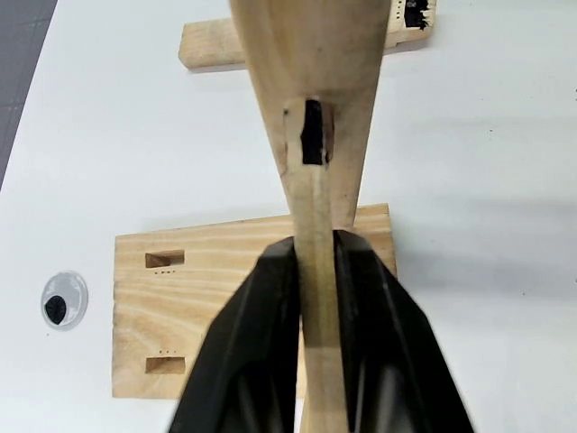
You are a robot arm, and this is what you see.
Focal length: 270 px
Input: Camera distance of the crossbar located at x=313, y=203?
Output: about 7.5 centimetres
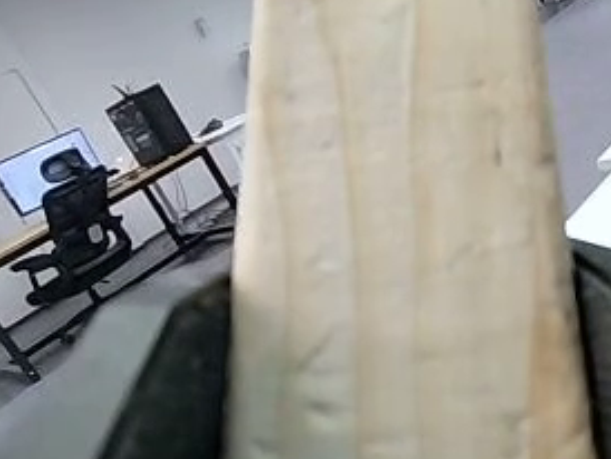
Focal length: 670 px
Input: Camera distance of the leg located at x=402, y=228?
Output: about 7.6 centimetres
